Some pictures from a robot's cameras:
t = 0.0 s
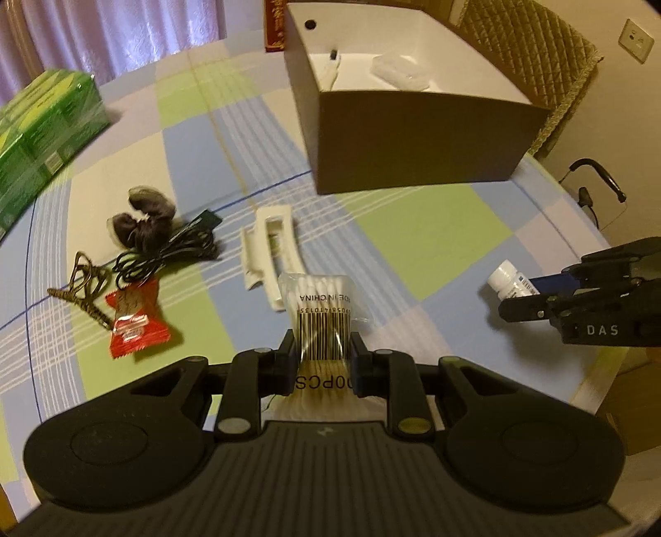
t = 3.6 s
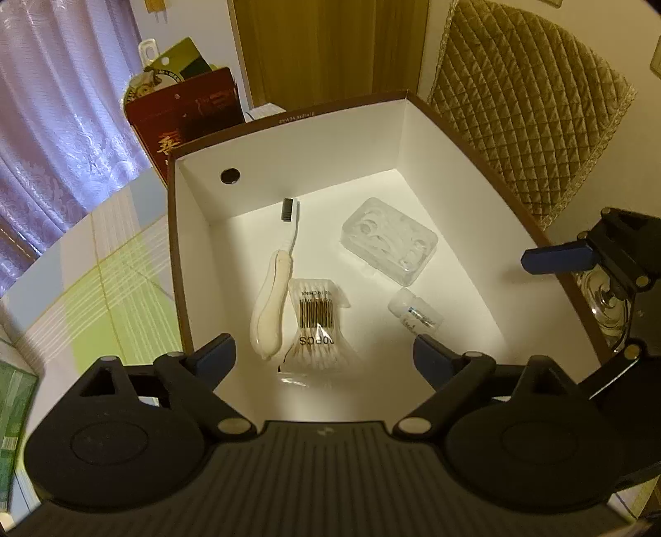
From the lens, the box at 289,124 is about twenty-six centimetres away.
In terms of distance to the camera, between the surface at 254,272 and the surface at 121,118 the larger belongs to the surface at 121,118.
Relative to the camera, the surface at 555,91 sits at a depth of forty centimetres.
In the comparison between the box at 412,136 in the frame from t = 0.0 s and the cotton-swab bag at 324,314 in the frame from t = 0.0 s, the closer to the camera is the cotton-swab bag.
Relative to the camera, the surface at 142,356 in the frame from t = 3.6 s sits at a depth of twenty-six centimetres.
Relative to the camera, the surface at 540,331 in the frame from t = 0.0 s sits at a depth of twenty-four centimetres.
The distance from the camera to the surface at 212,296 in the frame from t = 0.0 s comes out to twenty-four centimetres.
